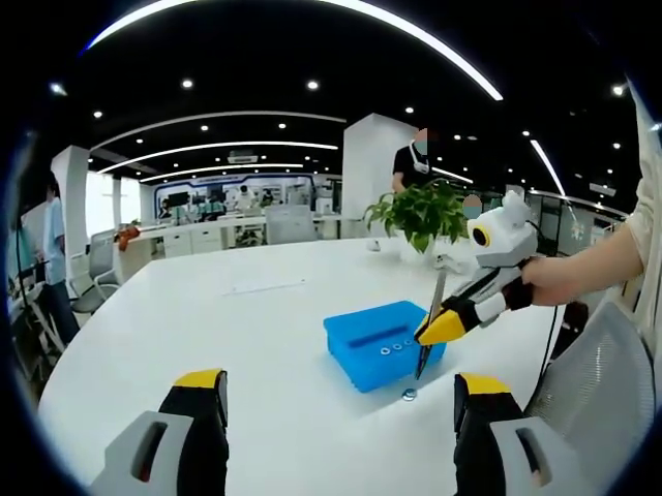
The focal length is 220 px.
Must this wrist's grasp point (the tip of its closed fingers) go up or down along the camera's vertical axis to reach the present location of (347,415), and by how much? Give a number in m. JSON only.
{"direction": "down", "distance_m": 0.109}

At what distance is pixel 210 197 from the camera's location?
14.152 ft

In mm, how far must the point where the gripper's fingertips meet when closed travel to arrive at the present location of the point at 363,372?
131

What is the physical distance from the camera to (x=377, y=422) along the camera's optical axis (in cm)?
19.9

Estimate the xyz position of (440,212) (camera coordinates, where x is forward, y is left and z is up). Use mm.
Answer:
(674, -330, 193)

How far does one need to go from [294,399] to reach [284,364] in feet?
0.232

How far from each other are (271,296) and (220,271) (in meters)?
0.307

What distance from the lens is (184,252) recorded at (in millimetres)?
2059

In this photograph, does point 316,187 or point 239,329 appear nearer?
point 239,329

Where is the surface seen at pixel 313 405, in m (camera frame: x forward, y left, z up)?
(0.222, 0.034, -0.162)

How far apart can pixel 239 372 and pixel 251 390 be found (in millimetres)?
41

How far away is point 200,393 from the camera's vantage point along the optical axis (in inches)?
2.59

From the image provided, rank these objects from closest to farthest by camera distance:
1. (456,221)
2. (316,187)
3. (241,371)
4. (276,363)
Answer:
1. (241,371)
2. (276,363)
3. (456,221)
4. (316,187)

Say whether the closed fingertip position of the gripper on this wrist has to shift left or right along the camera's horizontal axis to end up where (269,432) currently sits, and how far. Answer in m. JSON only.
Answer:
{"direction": "left", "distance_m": 0.083}

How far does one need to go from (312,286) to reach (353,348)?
0.282 meters

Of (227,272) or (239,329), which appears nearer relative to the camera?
(239,329)

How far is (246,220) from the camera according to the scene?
105.54 inches

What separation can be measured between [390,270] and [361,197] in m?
2.669

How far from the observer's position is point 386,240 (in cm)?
129.9

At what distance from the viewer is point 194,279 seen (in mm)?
591

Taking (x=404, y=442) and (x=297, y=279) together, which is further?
(x=297, y=279)

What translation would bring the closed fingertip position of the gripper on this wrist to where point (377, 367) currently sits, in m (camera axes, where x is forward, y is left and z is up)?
(0.117, -0.036, -0.055)

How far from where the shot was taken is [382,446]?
0.166 metres

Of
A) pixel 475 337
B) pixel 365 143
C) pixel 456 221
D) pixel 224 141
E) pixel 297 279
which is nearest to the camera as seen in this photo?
pixel 475 337

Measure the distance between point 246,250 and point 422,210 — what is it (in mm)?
798

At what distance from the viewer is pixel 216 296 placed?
491 millimetres

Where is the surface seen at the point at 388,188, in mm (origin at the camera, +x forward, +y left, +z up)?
(3014, -668, 1184)
